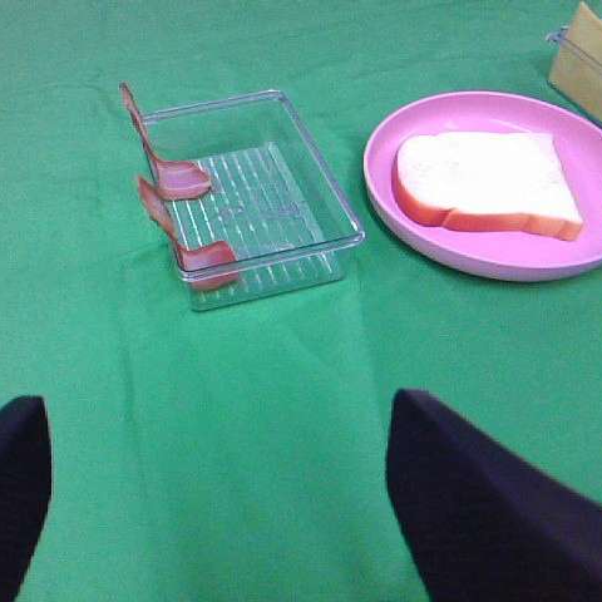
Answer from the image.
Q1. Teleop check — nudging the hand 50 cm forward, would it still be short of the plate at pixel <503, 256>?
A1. no

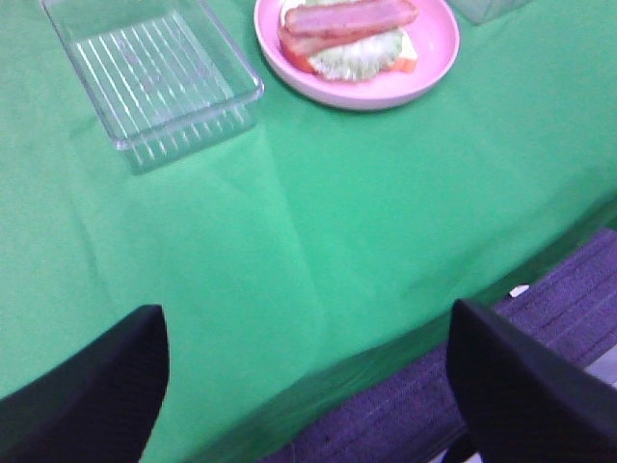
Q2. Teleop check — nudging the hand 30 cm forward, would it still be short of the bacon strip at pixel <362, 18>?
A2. yes

